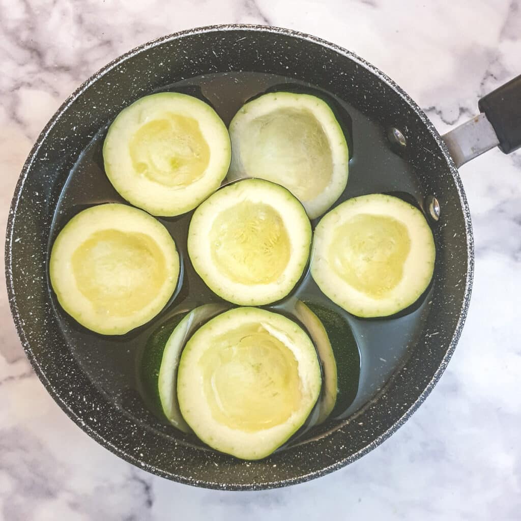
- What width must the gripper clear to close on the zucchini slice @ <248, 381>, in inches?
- Roughly 2.9 inches.
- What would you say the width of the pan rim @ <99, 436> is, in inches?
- I'd put it at 9.2 inches.
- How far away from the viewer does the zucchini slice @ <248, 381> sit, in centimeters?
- The camera is 45.2 centimeters from the zucchini slice @ <248, 381>.
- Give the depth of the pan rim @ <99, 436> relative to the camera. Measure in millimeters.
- It's 428 millimeters away.
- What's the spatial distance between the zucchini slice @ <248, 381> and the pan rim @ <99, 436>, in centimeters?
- It's about 8.2 centimeters.
